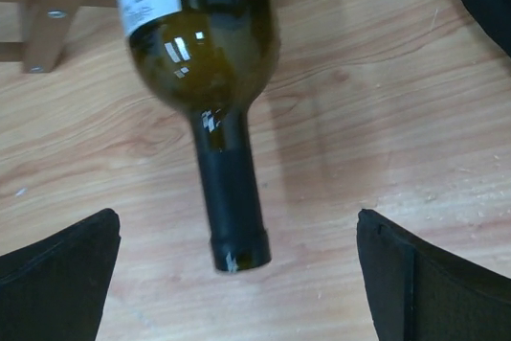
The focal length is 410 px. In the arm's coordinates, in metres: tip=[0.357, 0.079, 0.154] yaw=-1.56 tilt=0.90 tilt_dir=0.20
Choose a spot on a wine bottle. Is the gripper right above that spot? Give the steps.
Wine bottle: at (220, 64)
Where the gripper would land: (265, 209)
Error right in the picture ≈ -0.014 m
Error up in the picture ≈ 0.064 m
Picture right, in the arm's axes = (cos(yaw), sin(yaw)) = (cos(-1.56), sin(-1.56)) = (0.011, -1.000)
Picture up, in the arm's axes = (-sin(yaw), cos(yaw)) = (1.000, 0.011)
Move = error right × picture right + error up × picture up = -0.014 × (0.011, -1.000) + 0.064 × (1.000, 0.011) = (0.064, 0.015) m
Target = tip + move = (0.357, 0.079) + (0.064, 0.015) = (0.421, 0.094) m
Distance to move = √(0.064² + 0.015²) = 0.066 m
Lined up (within 0.02 m)? 0.066 ≥ 0.02, so no
